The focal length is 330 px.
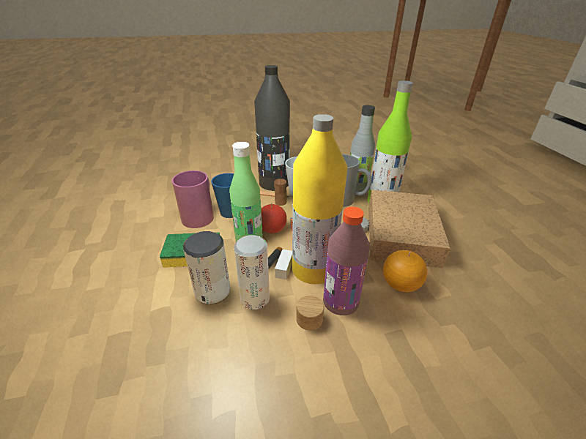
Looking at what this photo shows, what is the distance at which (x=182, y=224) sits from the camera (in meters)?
0.792

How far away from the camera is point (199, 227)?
0.782 meters

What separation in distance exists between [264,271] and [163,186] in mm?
534

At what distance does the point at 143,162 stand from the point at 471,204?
97.3 centimetres

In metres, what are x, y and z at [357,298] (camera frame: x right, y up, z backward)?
(0.110, -0.136, -0.570)

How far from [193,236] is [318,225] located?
0.213 m

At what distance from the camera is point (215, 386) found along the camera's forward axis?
18.92 inches

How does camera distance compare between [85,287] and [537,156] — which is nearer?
[85,287]

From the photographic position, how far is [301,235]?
23.03 inches

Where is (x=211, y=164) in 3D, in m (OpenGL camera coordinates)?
(-0.258, 0.174, -1.048)

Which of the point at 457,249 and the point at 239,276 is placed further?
the point at 457,249

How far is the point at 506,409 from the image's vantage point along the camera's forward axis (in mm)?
459

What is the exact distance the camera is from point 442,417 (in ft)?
1.476

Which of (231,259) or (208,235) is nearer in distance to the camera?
(208,235)

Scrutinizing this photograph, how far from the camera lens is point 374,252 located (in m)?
0.686

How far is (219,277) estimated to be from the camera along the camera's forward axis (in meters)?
0.571

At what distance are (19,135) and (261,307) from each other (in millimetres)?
1228

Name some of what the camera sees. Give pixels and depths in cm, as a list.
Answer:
- bottle (316, 200): 53.0 cm
- block (283, 265): 64.7 cm
- can (253, 271): 53.2 cm
